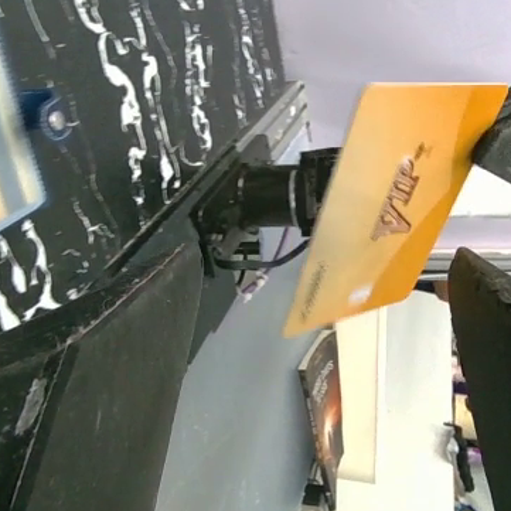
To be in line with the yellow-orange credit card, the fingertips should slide 2 centimetres right.
